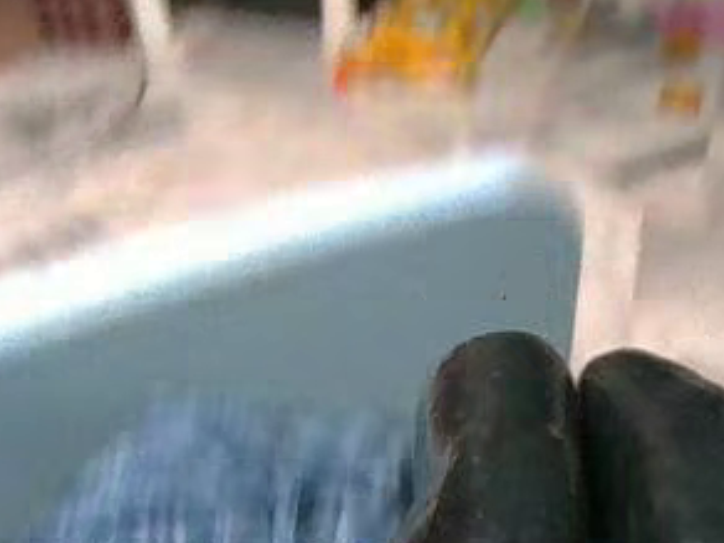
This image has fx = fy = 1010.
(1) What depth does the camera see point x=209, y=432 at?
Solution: 31.3 centimetres
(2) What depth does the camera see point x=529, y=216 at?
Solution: 44.6 centimetres
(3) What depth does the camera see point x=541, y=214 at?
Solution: 44.8 centimetres
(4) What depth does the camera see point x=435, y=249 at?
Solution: 43.0 centimetres
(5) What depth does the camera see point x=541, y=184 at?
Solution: 44.6 centimetres
